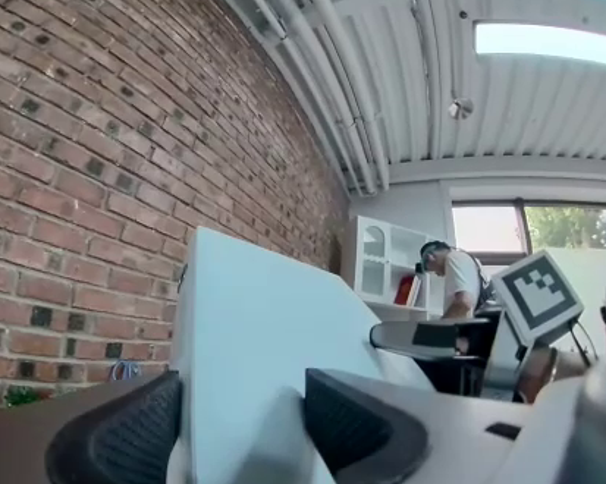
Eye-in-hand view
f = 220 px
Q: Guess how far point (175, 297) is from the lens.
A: 55.9 centimeters.
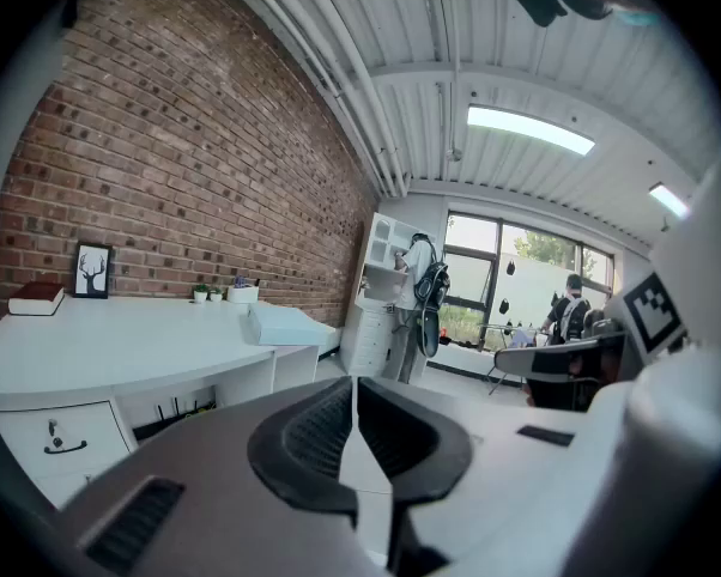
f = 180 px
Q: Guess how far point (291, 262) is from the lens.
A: 141.2 centimeters.
